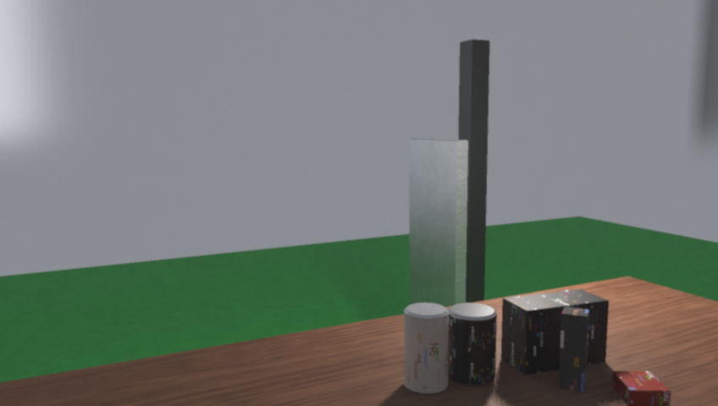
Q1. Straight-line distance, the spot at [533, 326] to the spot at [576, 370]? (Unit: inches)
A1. 3.5

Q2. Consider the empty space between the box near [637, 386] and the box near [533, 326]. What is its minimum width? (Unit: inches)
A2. 3.0

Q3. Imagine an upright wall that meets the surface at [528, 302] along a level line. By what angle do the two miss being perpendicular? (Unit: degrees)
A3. 0

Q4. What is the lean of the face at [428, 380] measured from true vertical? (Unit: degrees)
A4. 0

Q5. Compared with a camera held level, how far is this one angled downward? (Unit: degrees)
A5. 8

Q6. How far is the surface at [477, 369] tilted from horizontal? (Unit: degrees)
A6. 90

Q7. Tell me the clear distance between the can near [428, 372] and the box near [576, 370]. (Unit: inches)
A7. 6.5

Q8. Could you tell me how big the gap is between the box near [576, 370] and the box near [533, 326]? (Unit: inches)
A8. 1.1

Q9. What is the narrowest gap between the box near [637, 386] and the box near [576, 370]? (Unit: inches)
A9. 1.4

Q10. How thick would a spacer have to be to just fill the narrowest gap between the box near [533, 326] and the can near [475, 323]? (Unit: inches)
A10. 1.8

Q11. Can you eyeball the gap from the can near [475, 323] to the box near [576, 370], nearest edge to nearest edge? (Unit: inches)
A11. 3.6

